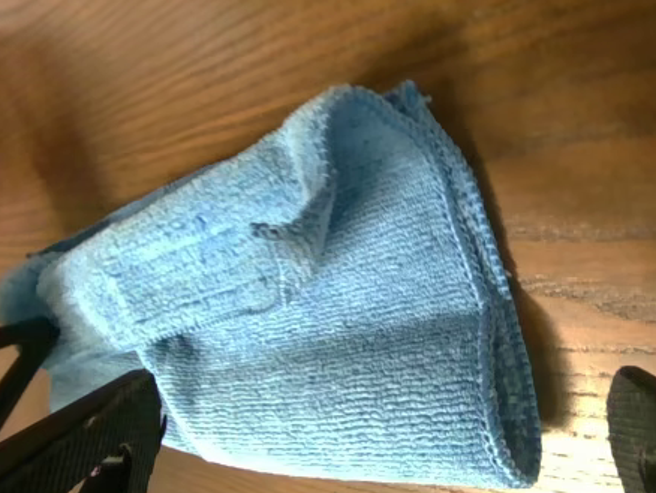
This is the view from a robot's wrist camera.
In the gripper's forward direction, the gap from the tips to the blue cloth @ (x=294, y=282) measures 67mm.
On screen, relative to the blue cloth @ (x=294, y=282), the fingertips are lower.
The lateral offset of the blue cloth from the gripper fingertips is 28mm left.
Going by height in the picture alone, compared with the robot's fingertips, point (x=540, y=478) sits lower.
